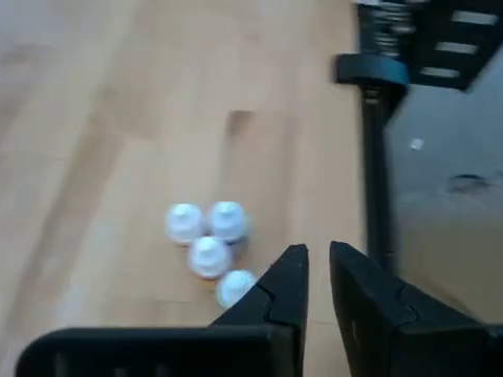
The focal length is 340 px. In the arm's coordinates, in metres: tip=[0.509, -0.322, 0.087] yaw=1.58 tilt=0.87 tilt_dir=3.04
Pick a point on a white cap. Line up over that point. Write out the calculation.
White cap: at (236, 283)
Going straight down, the gripper lands at: (284, 302)
Error right in the picture ≈ -0.025 m
Error up in the picture ≈ -0.002 m
Picture right, in the arm's axes = (cos(yaw), sin(yaw)) = (cos(1.58), sin(1.58)) = (-0.009, 1.000)
Picture up, in the arm's axes = (-sin(yaw), cos(yaw)) = (-1.000, -0.009)
Move = error right × picture right + error up × picture up = -0.025 × (-0.009, 1.000) + (-0.002) × (-1.000, -0.009) = (0.002, -0.025) m
Goal = tip + move = (0.509, -0.322) + (0.002, -0.025) = (0.511, -0.347) m
Distance to move = √(0.002² + (-0.025)²) = 0.025 m
Lined up already (within 0.02 m)? 0.025 ≥ 0.02, so no
